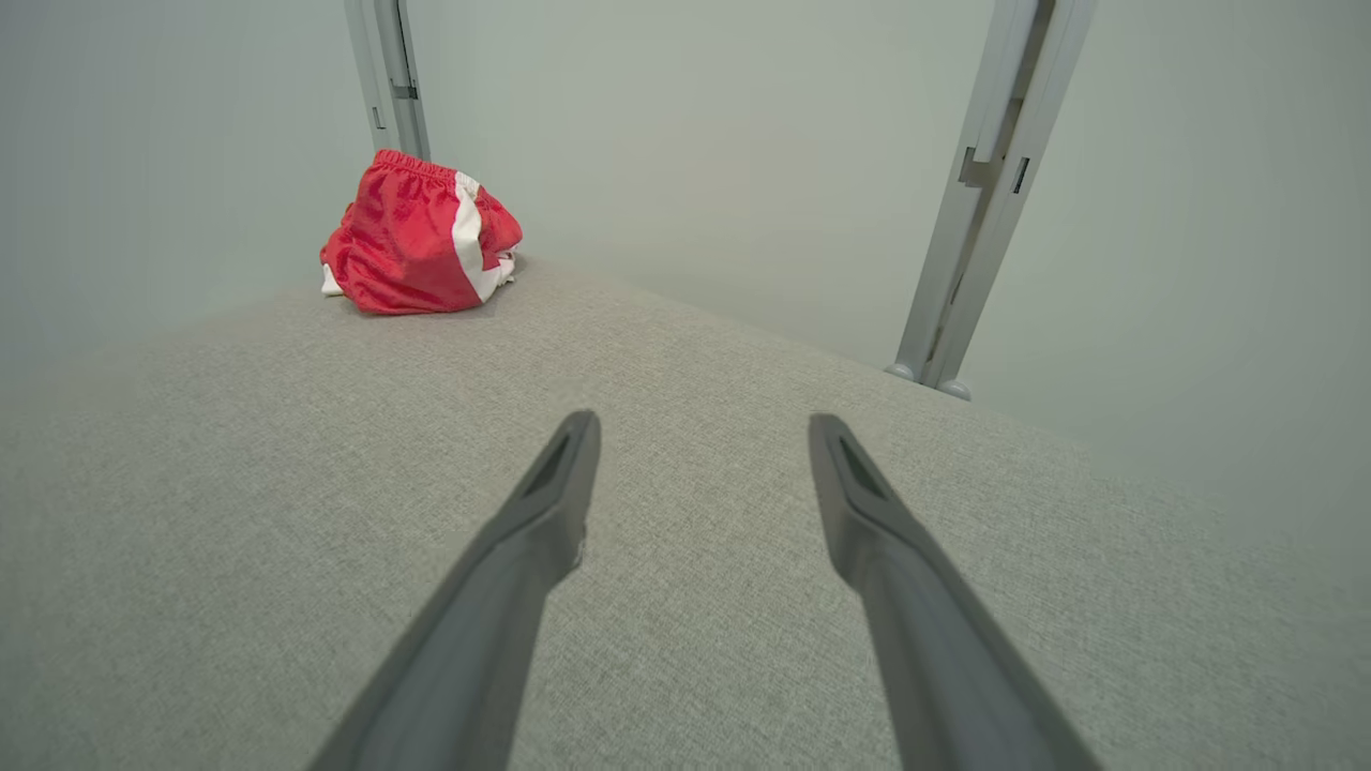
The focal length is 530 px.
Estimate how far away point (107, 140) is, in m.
0.654
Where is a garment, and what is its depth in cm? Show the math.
Pixel: (416, 258)
Endpoints: (394, 314), (454, 169)
Apparent span = sqrt((454 - 394)^2 + (314 - 169)^2) = 157 px
Actual span: about 13.1 cm
Distance = focal length * actual span / apparent span = 530 * 13.1 / 157 = 44.2 cm
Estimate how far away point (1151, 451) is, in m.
0.566
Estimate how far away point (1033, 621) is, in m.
0.215
